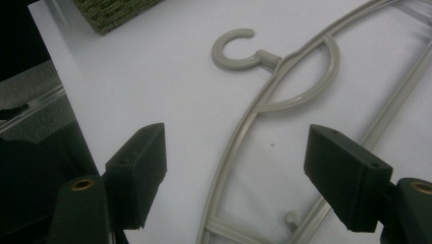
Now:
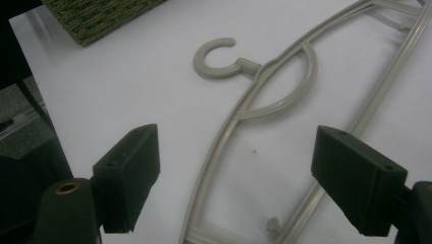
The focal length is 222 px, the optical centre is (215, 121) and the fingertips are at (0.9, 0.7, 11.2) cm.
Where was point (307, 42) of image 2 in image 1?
[329, 35]
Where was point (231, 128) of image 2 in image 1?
[250, 121]
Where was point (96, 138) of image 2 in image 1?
[115, 128]
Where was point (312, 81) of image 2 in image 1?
[333, 76]
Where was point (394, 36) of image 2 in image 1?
[423, 30]
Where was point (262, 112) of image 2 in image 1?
[281, 106]
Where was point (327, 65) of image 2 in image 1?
[350, 59]
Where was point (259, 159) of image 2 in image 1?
[277, 152]
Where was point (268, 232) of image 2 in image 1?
[286, 224]
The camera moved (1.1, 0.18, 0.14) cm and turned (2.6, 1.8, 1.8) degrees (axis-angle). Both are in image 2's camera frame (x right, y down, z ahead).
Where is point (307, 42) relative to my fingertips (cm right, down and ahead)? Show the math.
Same point in image 1: (329, 35)
Lens distortion: small
With the camera's turn undone = (329, 35) rotated by (-2.6, -1.8, -1.8) degrees = (316, 44)
Shift in x = 316 − 307 = 9 px, too small to triangulate
Depth by eye ≈ 23.8 cm
Right of the camera = (x − centre x) × depth ÷ focal length = (307 − 215) × 23.8 ÷ 222 = 9.9 cm
Down from the camera = (y − centre y) × depth ÷ focal length = (42 − 121) × 23.8 ÷ 222 = -8.5 cm
Offset = (right, down, depth) − fingertips = (9.9, -8.5, 23.8) − (0.9, 0.7, 11.2) = (9.0, -9.2, 12.6) cm
Is that point where the fingertips would close? no
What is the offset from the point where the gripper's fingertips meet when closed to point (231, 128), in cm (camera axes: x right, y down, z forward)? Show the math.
Same point in image 1: (250, 121)
Lens distortion: small
With the camera's turn undone = (250, 121) rotated by (-2.6, -1.8, -1.8) degrees = (243, 130)
Shift in x = 243 − 231 = 12 px
Pixels from centre = 243 − 215 = 28 px
Depth = (focal length × move right − pixels from centre × move ahead) ÷ shift = (222 × 1.1 − 28 × 0.14) ÷ 12 = (244.2 − 3.92) ÷ 12 = 240.28 ÷ 12 = 20.0 cm
Right of the camera = (x − centre x) × depth ÷ focal length = (231 − 215) × 20.0 ÷ 222 = 1.4 cm
Down from the camera = (y − centre y) × depth ÷ focal length = (128 − 121) × 20.0 ÷ 222 = 0.6 cm
Offset = (right, down, depth) − fingertips = (1.4, 0.6, 20.0) − (0.9, 0.7, 11.2) = (0.5, -0.1, 8.8) cm
Is that point where the fingertips would close? no
